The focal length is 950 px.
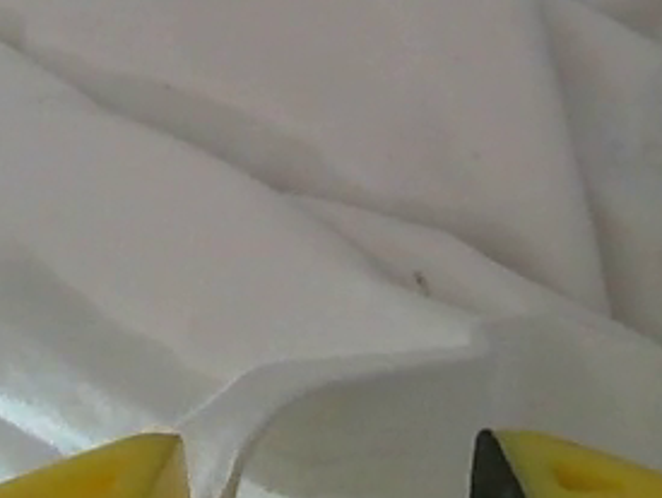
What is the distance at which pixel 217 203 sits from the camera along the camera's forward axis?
191 millimetres

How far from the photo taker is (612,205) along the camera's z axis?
0.171 meters

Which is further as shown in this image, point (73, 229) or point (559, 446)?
point (73, 229)

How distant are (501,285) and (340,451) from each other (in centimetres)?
3.8

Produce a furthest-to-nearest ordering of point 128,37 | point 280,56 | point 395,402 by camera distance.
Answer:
point 128,37
point 280,56
point 395,402

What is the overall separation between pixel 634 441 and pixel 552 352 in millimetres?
18

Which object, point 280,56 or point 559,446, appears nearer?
point 559,446

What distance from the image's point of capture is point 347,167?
18.7 cm

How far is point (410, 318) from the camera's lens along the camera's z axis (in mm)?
163

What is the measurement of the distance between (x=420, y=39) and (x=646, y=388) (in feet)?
0.235

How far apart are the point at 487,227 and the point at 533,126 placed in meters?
0.020

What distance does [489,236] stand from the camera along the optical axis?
171mm

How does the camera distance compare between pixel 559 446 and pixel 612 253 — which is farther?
pixel 612 253

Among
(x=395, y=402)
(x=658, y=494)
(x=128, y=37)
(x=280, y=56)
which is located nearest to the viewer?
(x=658, y=494)

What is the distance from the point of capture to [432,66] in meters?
0.171

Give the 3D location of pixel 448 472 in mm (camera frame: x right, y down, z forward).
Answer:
(19, 35, 158)

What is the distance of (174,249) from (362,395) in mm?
57

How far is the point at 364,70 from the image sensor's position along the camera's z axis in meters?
0.181

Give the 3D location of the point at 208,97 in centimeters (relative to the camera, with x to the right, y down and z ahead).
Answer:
(-2.7, -3.4, 20.7)

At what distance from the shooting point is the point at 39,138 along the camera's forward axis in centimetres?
22.1

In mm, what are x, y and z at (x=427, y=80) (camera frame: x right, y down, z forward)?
(18, -31, 172)

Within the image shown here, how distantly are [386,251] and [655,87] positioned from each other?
0.189 feet

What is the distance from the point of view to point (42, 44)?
0.232 m
